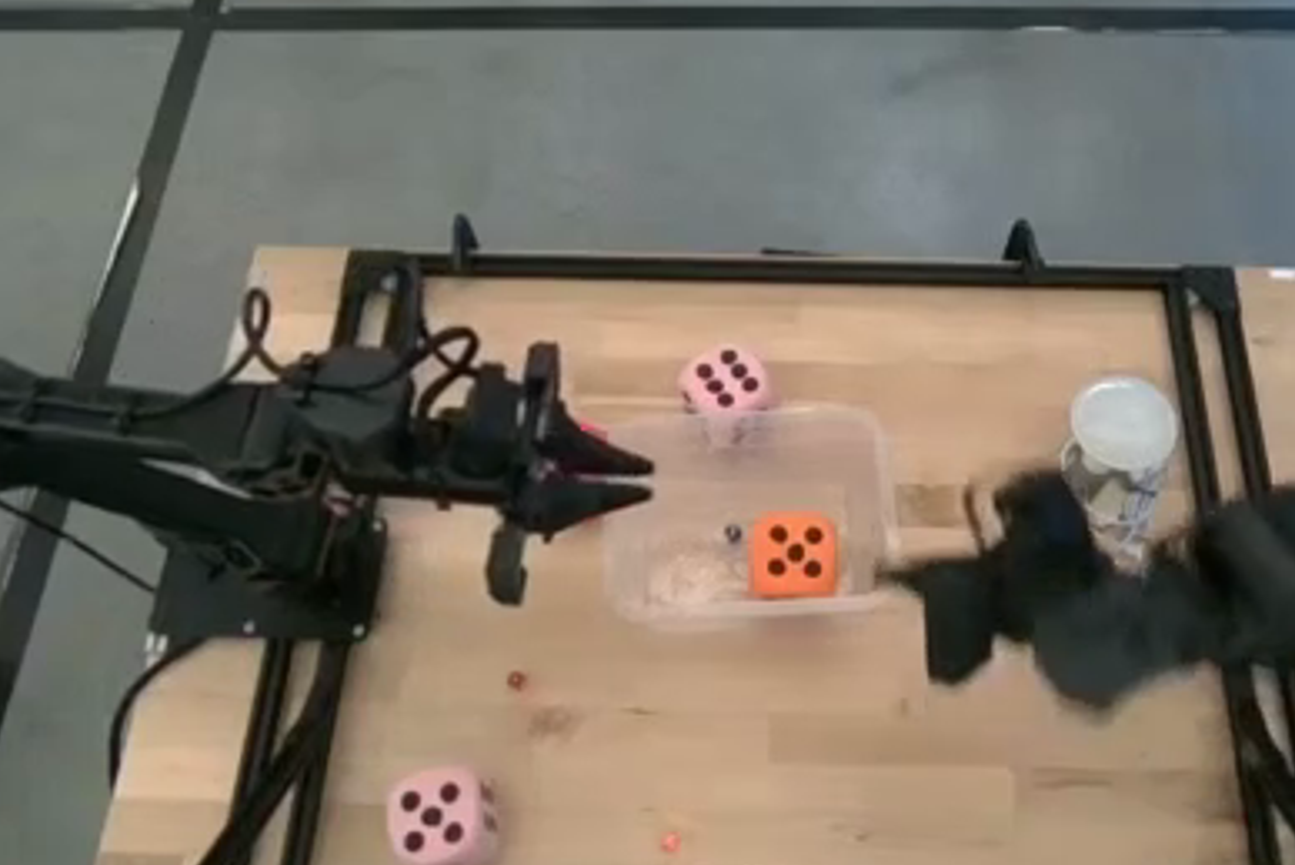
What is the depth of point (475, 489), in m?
0.705
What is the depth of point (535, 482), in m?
0.699
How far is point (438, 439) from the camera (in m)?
0.701
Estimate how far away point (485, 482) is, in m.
0.692
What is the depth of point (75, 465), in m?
0.803
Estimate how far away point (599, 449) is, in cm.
73.2
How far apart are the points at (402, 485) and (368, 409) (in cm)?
9.1
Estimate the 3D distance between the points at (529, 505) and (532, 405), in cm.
7.9
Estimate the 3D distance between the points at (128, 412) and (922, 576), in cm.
54.1
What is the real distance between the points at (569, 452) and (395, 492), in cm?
11.8
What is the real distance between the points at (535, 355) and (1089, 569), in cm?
39.4
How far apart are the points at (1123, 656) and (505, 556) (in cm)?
36.7
